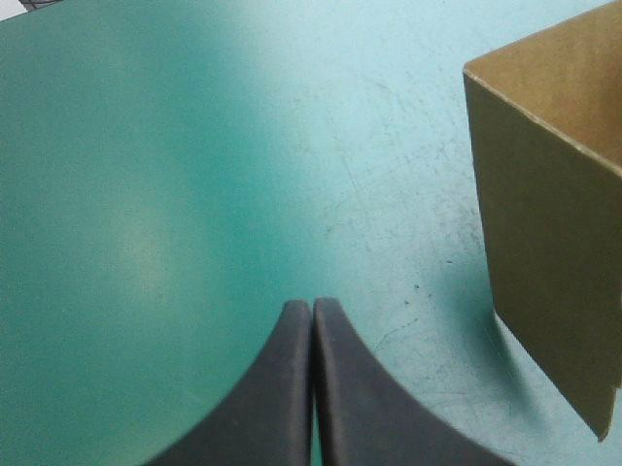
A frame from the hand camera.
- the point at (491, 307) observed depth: 33.4 cm
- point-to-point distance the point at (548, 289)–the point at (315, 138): 23.7 cm
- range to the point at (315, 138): 41.6 cm
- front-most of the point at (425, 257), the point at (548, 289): the point at (548, 289)
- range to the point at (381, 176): 39.0 cm
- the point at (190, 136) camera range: 43.9 cm
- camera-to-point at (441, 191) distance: 37.6 cm
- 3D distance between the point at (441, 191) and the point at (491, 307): 9.4 cm
